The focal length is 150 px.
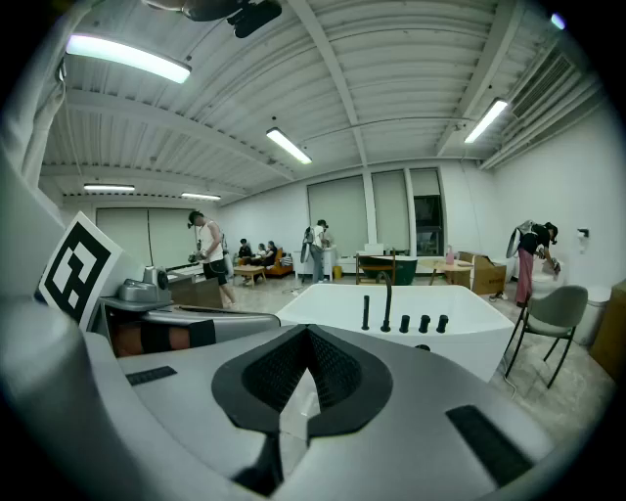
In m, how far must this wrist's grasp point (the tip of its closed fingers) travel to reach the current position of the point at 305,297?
1.225

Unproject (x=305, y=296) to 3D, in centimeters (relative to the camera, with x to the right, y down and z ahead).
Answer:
(-5.1, 40.8, 128.6)

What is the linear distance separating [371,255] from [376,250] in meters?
0.120

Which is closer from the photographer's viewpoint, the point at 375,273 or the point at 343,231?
the point at 375,273

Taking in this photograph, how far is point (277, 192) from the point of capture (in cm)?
422.5

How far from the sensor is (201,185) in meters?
3.061

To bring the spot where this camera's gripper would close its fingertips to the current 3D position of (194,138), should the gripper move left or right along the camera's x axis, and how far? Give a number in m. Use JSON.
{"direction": "left", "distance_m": 1.843}

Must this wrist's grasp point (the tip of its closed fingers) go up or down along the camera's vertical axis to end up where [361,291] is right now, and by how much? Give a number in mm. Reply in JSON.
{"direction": "down", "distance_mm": 321}

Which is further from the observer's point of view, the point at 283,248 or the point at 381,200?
the point at 283,248

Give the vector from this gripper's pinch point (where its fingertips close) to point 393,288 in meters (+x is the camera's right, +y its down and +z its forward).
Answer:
(0.754, 0.282, 1.116)

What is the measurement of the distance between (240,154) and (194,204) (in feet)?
11.837

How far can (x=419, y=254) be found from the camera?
3.121 metres

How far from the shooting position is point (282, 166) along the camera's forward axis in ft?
10.468

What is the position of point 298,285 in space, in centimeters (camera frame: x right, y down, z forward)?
(-27.9, 75.3, 322.6)

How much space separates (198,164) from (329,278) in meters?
3.897

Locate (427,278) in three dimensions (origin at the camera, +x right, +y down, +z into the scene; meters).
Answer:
(2.626, 0.610, 2.805)

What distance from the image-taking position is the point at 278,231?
14.255ft

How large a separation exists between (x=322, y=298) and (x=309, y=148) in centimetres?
280.6

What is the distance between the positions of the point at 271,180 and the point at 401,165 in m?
3.489

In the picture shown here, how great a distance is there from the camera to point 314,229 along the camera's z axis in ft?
10.649

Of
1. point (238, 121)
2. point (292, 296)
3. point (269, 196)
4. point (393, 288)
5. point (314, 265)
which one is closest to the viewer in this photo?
point (393, 288)

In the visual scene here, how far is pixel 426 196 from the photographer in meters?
2.877

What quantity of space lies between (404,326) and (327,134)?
8.264 feet

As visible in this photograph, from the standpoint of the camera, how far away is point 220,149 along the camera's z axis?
6.992 ft

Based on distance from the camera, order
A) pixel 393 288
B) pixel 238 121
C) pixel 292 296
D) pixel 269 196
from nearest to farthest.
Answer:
1. pixel 393 288
2. pixel 238 121
3. pixel 292 296
4. pixel 269 196

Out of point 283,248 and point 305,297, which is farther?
point 283,248

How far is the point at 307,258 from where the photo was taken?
3.178 meters
